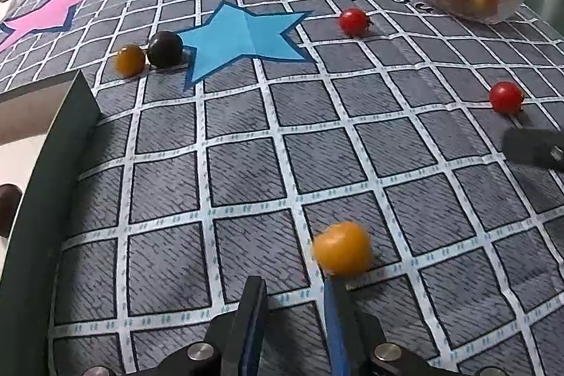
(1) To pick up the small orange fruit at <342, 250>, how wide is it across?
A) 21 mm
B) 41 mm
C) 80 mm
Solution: A) 21 mm
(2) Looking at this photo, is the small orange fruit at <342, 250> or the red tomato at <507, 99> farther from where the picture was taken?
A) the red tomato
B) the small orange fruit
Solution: A) the red tomato
